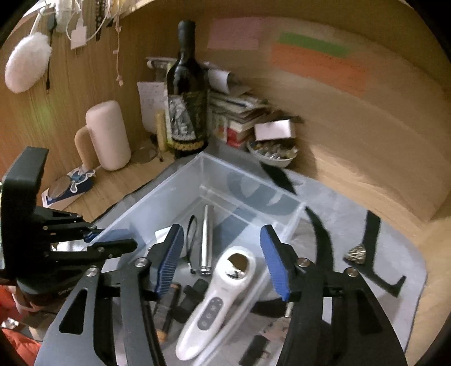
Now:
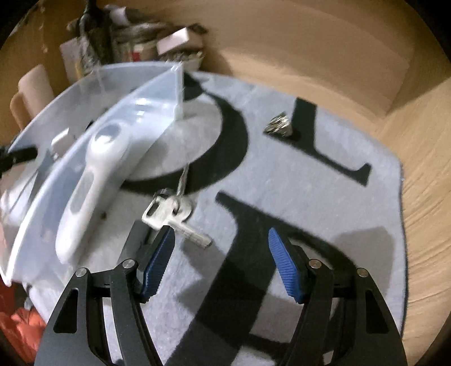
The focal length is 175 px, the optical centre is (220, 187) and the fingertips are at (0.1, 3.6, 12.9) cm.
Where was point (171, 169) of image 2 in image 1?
[280, 296]
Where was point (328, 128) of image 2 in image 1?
[385, 245]
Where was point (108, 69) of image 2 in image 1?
[216, 162]
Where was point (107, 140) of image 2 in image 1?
[236, 270]
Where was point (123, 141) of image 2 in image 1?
[250, 274]
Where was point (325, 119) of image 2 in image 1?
[385, 234]
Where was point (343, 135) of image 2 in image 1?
[394, 252]
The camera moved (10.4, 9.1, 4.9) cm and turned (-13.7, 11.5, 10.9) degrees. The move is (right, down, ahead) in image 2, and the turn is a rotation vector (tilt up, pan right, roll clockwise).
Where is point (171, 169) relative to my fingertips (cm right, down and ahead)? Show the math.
Match in image 1: (280, 296)
Lens distortion: too large to triangulate
Depth ~ 16.8 cm
Right of the camera ~ -4.9 cm
Down from the camera ~ -1.7 cm
From the fingertips = (right, down, depth) - fingertips = (-4.9, -1.7, 16.8) - (0.1, 3.6, 12.9) = (-5.0, -5.3, 3.9) cm
Would the fingertips close on that exact spot? no
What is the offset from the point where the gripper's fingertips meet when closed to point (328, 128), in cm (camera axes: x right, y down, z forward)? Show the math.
Match in image 1: (385, 245)
Lens distortion: too large to triangulate
Depth ~ 22.7 cm
Right of the camera ~ 17.0 cm
Down from the camera ~ -9.3 cm
From the fingertips = (right, down, depth) - fingertips = (17.0, -9.3, 22.7) - (0.1, 3.6, 12.9) = (16.9, -12.9, 9.8) cm
Would the fingertips close on that exact spot? no
